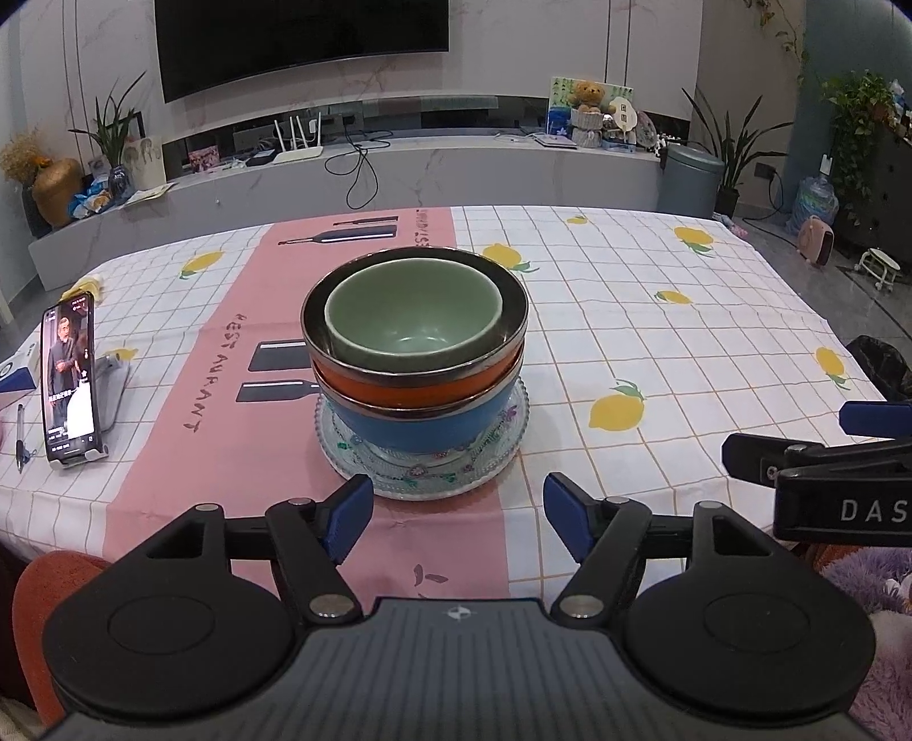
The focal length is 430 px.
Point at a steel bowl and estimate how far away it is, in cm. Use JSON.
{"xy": [514, 317], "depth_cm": 22.5}
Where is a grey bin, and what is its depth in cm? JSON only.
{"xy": [691, 176], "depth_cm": 129.0}
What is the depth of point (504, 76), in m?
1.40
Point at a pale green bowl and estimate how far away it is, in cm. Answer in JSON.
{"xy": [410, 314], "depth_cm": 25.3}
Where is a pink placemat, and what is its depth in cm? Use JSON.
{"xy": [210, 448], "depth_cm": 28.8}
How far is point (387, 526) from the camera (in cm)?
24.9
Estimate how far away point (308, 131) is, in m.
1.44
